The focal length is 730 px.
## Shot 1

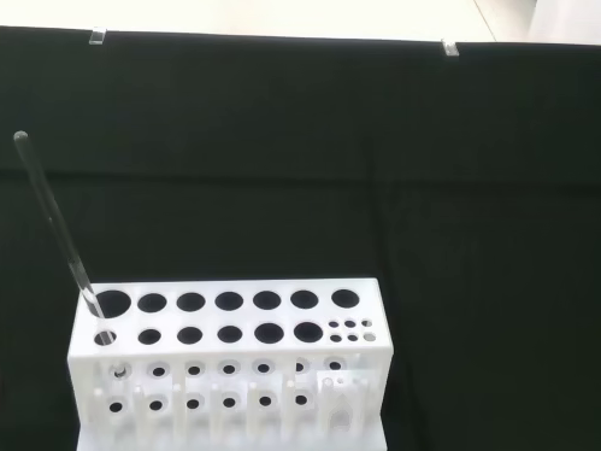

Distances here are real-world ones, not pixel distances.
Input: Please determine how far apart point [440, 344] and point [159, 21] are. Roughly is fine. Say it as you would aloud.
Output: two hundred thirty-nine centimetres
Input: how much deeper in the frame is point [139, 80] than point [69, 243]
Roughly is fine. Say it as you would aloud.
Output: forty-four centimetres
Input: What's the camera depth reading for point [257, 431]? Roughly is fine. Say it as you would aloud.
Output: fifty-six centimetres
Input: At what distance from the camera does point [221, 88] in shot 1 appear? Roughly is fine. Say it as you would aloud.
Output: ninety-four centimetres
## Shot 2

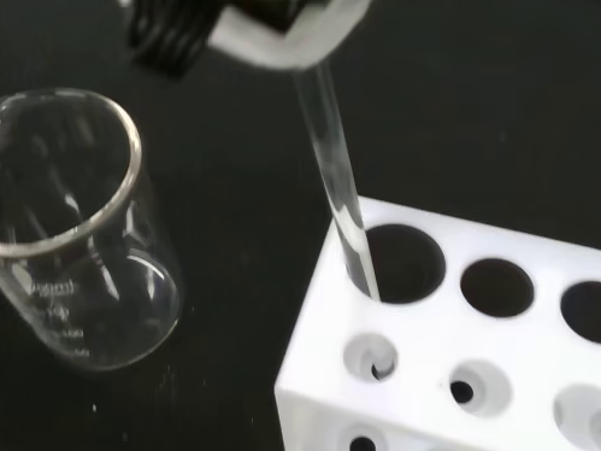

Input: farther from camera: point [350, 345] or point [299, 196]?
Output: point [299, 196]
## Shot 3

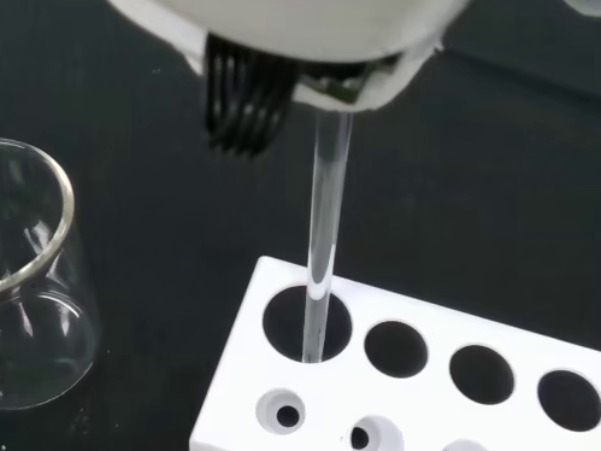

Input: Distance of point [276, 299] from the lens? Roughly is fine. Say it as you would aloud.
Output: twenty-six centimetres
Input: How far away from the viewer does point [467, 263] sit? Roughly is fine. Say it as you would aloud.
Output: thirty-seven centimetres
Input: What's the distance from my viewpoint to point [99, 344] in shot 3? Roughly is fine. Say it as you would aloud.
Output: thirty-two centimetres
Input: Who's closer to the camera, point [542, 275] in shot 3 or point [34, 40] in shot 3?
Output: point [542, 275] in shot 3
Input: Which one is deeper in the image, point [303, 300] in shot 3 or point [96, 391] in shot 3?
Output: point [96, 391] in shot 3
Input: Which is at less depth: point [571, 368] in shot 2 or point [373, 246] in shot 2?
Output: point [571, 368] in shot 2
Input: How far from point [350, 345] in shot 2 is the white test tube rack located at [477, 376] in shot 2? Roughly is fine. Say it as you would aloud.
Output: four centimetres
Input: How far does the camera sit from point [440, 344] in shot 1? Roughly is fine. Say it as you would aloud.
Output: sixty-five centimetres
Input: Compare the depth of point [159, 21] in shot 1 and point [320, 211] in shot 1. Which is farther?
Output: point [159, 21] in shot 1
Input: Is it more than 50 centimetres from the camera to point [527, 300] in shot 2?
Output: no
